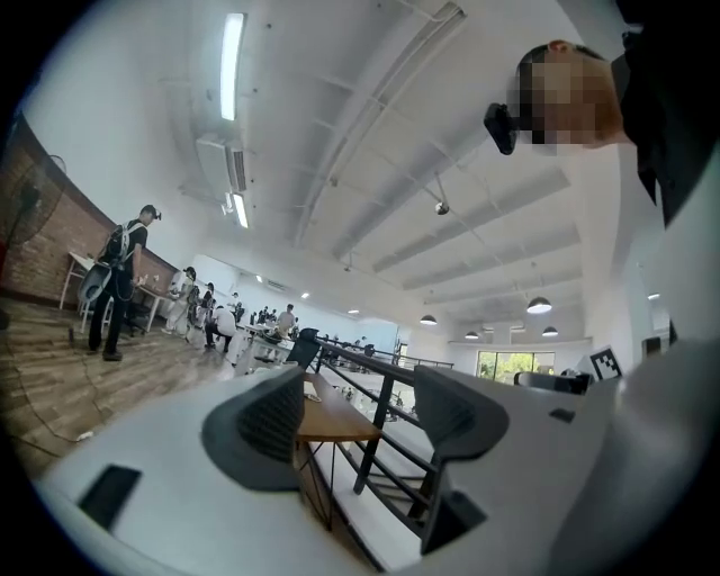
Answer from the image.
Distance, the table at (333, 419) to the spot at pixel (314, 259)? Answer: 4.97 m
What's the length of the vector from the spot at pixel (395, 209) to the spot at pixel (239, 239)? Answer: 4.41 m
In this picture, how far from the camera is the spot at pixel (314, 259)? Answer: 5.21 m
Which of the table at (333, 419) or the spot at pixel (273, 260) is the shorter distance from the camera? Answer: The table at (333, 419)
